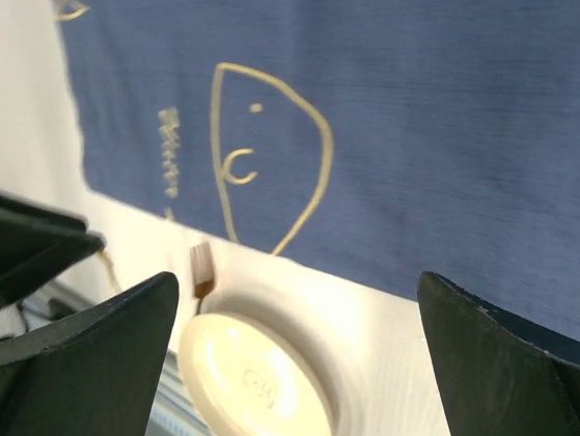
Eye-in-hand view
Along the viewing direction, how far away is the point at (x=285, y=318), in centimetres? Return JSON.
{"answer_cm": 37.2}

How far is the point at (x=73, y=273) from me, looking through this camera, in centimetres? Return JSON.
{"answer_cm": 60.6}

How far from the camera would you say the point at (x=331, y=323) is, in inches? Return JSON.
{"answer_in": 13.4}

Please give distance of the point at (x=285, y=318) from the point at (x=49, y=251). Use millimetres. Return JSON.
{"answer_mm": 198}

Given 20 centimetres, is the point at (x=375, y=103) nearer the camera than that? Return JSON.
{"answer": false}

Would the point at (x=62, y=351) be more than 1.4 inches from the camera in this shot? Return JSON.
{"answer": true}

